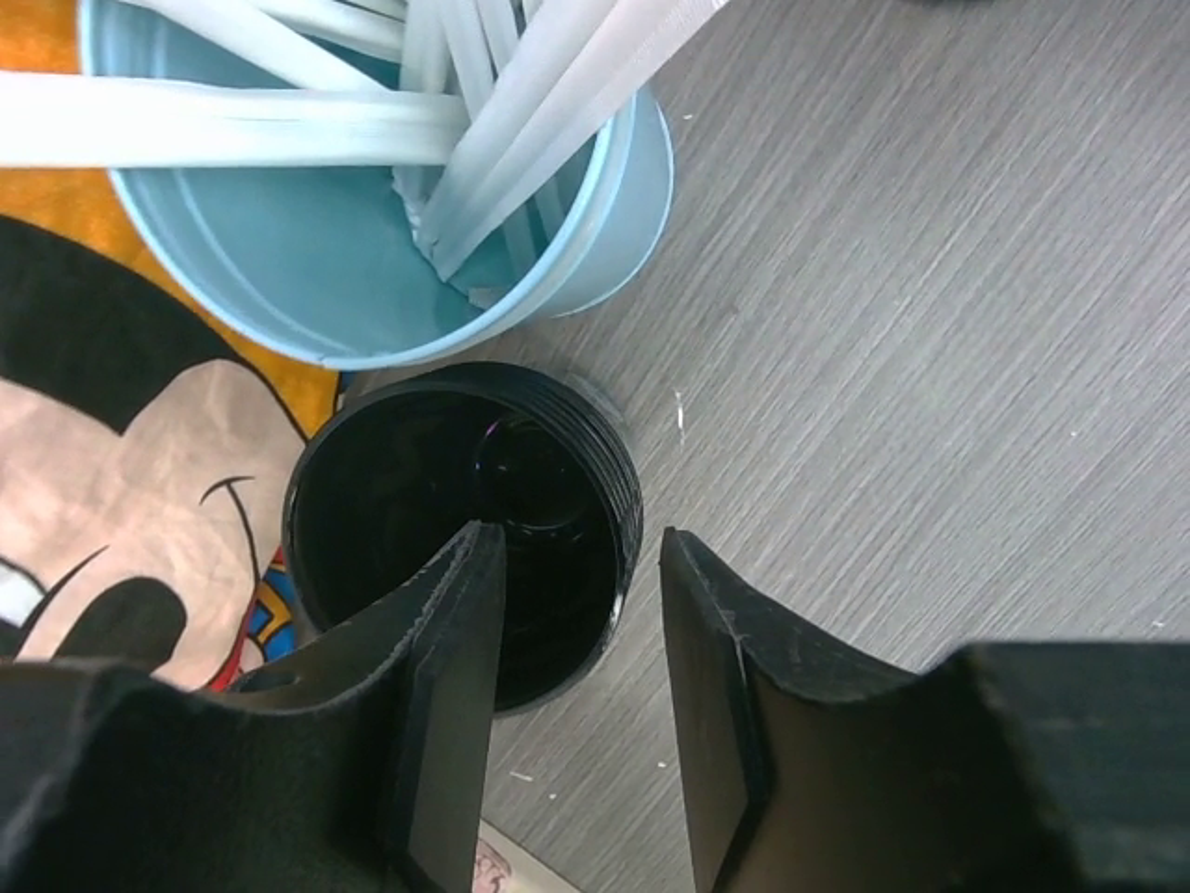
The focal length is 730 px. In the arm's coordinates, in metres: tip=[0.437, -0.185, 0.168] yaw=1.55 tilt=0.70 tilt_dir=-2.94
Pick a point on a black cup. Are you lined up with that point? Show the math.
Black cup: at (449, 447)
Spot straight below the gripper: (610, 490)
Offset right in the image ≈ -0.065 m
Offset up in the image ≈ -0.001 m
Image right, in the arm's axes = (cos(yaw), sin(yaw)) = (cos(1.55), sin(1.55)) = (0.021, 1.000)
Image up, in the arm's axes = (-sin(yaw), cos(yaw)) = (-1.000, 0.021)
Move = offset right × image right + offset up × image up = -0.065 × (0.021, 1.000) + (-0.001) × (-1.000, 0.021) = (0.000, -0.065) m
New position = tip + move = (0.437, -0.185) + (0.000, -0.065) = (0.437, -0.250) m
Distance to move = √(0.000² + (-0.065)²) = 0.065 m
Lined up (within 0.02 m)? 0.065 ≥ 0.02, so no
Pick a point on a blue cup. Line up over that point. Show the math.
Blue cup: at (304, 255)
Spot straight below the gripper: (610, 490)
Offset right in the image ≈ -0.072 m
Offset up in the image ≈ 0.059 m
Image right, in the arm's axes = (cos(yaw), sin(yaw)) = (cos(1.55), sin(1.55)) = (0.021, 1.000)
Image up, in the arm's axes = (-sin(yaw), cos(yaw)) = (-1.000, 0.021)
Move = offset right × image right + offset up × image up = -0.072 × (0.021, 1.000) + 0.059 × (-1.000, 0.021) = (-0.061, -0.071) m
New position = tip + move = (0.437, -0.185) + (-0.061, -0.071) = (0.376, -0.256) m
Distance to move = √((-0.061)² + (-0.071)²) = 0.094 m
Already lined up (within 0.02 m)? 0.094 ≥ 0.02, so no
